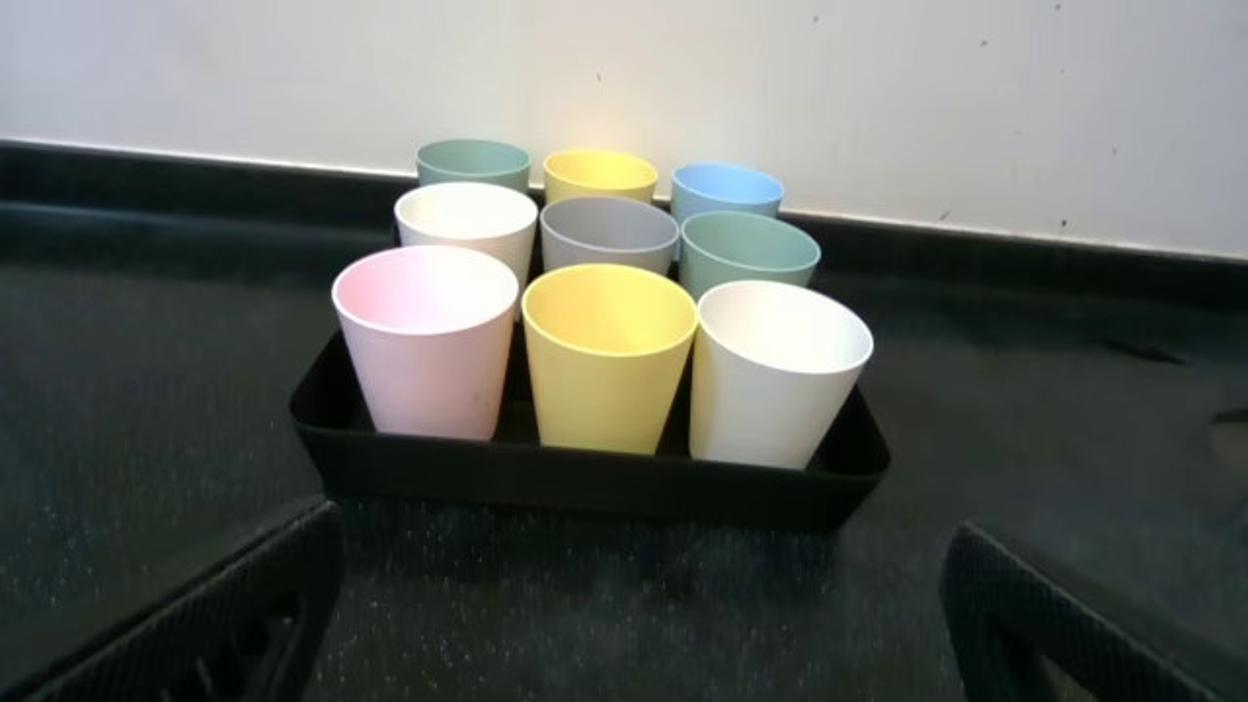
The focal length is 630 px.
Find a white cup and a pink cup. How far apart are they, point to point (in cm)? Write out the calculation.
White cup: at (782, 348), depth ≈ 30.3 cm
Pink cup: at (422, 295), depth ≈ 29.7 cm
Gap across the image ≈ 17.3 cm
Depth gap = 30.3 - 29.7 = 0.6 cm
Straight-line distance = √(gap across the image² + depth gap²) = √(17.3² + 0.6²) = 17.3 cm
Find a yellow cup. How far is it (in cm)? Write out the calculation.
Position in the image: (609, 312)
Opposite edges: (598, 449), (614, 265)
Apparent size = √((614 - 598)² + (449 - 265)²) = 185 px
Physical size ≈ 8.6 cm
Distance from the camera = focal length × physical size / apparent size = 630 × 8.6 / 185 = 29.3 cm
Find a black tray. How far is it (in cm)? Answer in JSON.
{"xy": [504, 470], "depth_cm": 26.7}
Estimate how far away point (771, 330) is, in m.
0.303
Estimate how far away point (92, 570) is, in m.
0.240
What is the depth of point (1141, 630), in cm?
6.3
